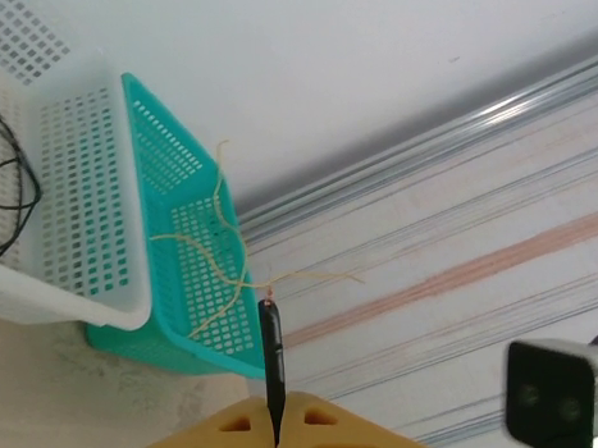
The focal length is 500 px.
What's the depth of point (597,260) in this frame? Tell me briefly.
Answer:
Roughly 788mm from the viewpoint.
How far off is point (196,112) from whoever took this picture? Tell me briefly.
Answer:
Around 804mm.
Distance between point (128,424) and point (65,414) please
Tell me briefly.
Answer:
Roughly 88mm.
